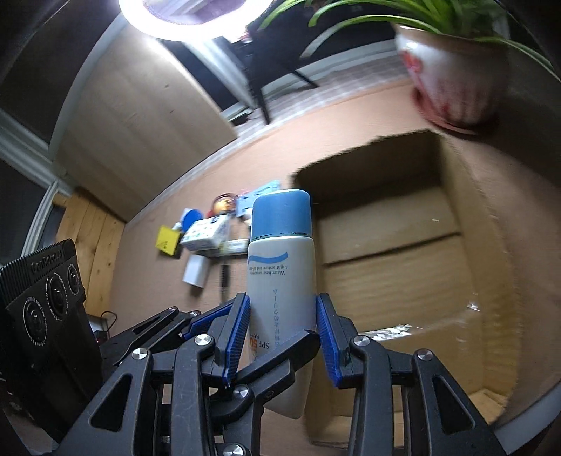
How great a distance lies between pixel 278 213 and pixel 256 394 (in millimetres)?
96

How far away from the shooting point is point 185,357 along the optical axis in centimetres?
6.7

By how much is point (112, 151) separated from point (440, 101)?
2.430 feet

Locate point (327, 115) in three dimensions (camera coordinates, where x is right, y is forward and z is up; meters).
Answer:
(0.082, 0.335, 0.231)

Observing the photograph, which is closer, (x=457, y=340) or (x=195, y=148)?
(x=457, y=340)

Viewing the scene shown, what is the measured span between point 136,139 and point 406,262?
0.63 m

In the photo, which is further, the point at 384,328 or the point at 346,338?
the point at 384,328

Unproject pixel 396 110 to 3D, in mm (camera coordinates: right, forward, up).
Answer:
(184, 266, 215)

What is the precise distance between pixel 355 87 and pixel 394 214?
1.018 ft

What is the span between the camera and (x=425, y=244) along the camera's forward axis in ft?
0.61

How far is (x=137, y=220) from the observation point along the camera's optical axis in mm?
621

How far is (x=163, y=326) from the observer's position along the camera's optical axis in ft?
0.45

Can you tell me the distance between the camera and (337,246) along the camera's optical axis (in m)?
0.24

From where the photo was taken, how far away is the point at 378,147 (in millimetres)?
190

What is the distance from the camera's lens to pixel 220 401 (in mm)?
65

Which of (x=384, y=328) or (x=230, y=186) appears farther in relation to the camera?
(x=230, y=186)

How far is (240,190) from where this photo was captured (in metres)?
0.37

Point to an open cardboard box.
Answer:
[466, 196]
